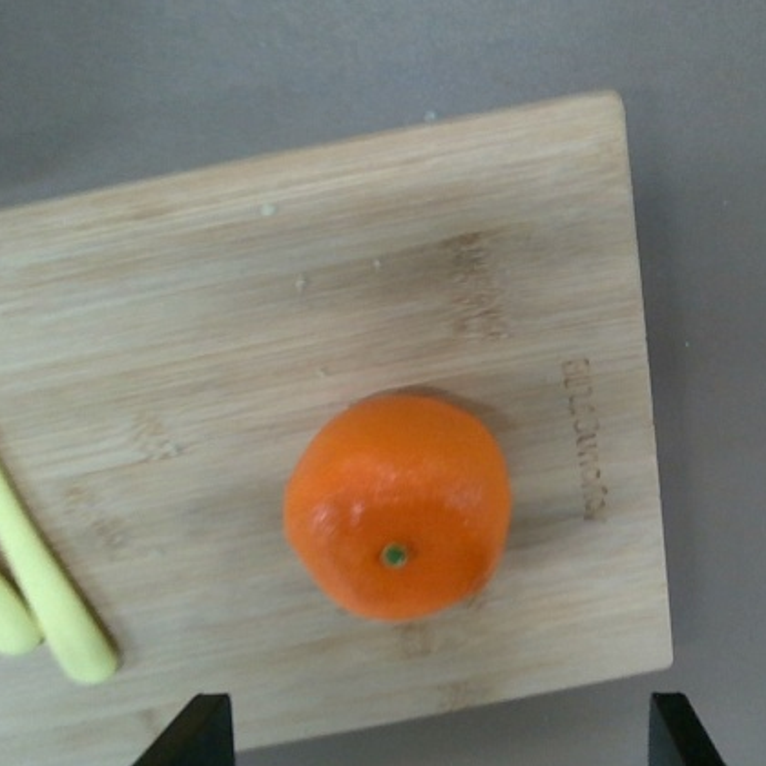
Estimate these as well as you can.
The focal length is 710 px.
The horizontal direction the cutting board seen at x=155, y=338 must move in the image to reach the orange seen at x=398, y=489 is right.
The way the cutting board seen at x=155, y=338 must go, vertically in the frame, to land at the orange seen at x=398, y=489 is down.
